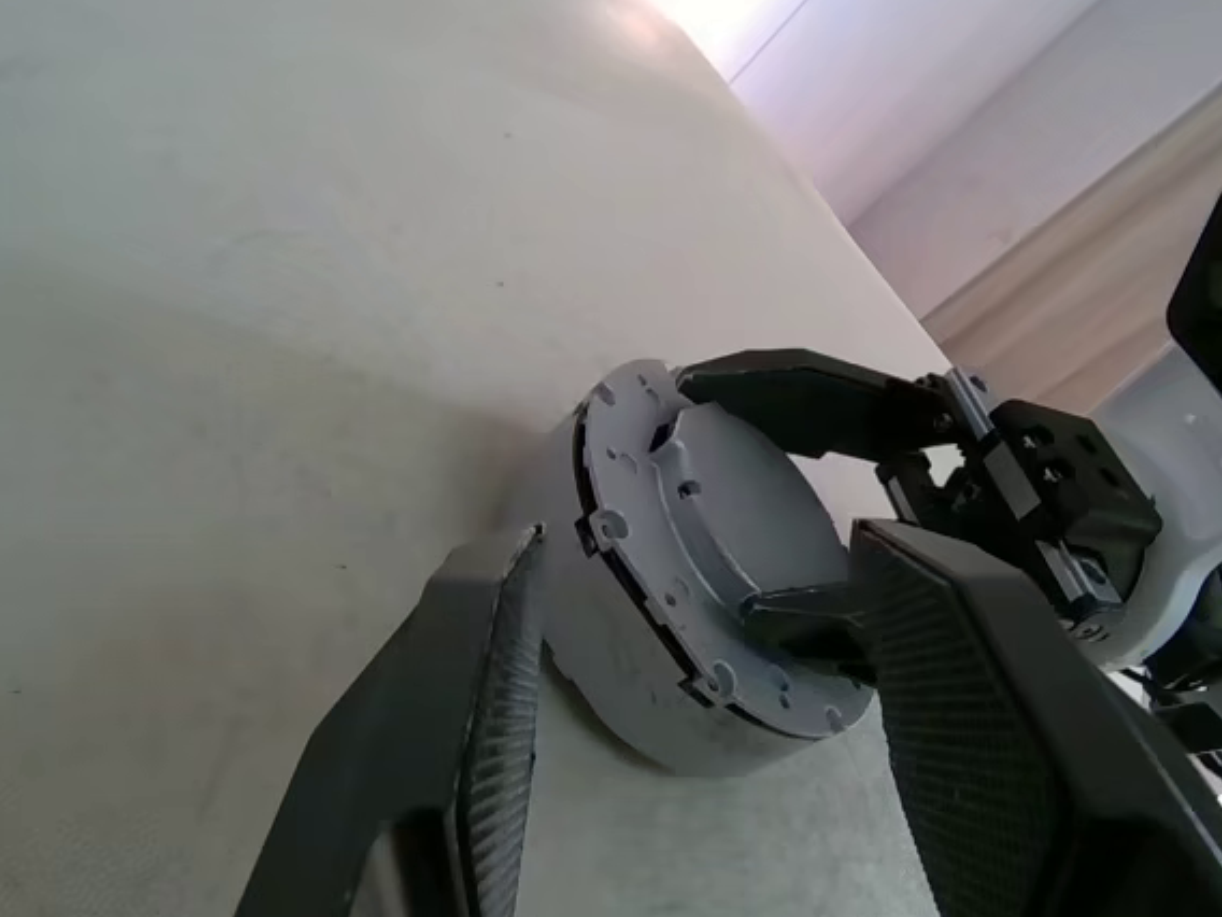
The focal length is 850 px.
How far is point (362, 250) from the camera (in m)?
0.228
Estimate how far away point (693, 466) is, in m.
0.191
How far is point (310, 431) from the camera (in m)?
0.182
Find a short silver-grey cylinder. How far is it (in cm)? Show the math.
Location: (676, 515)
Opposite edges: (594, 393), (775, 757)
Apparent size = sqrt((775 - 594)^2 + (757 - 393)^2) = 407 px
Real size: about 8.7 cm
Depth = focal length * real size / apparent size = 850 * 8.7 / 407 = 18.2 cm
